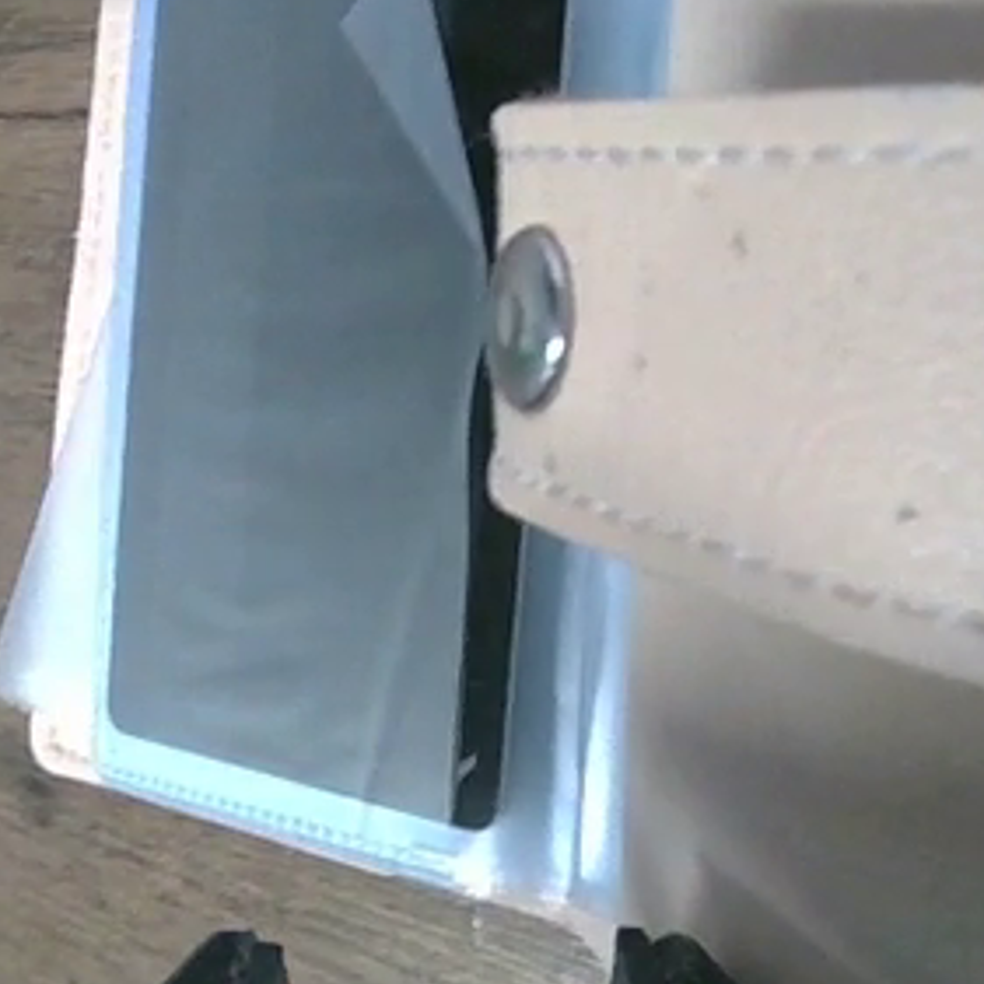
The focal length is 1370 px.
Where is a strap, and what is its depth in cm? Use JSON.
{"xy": [926, 404], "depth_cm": 5.1}
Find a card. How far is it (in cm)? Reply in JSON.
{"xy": [313, 351], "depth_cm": 14.1}
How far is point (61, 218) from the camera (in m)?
0.185
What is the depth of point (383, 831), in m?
0.135
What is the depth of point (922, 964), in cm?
6.8
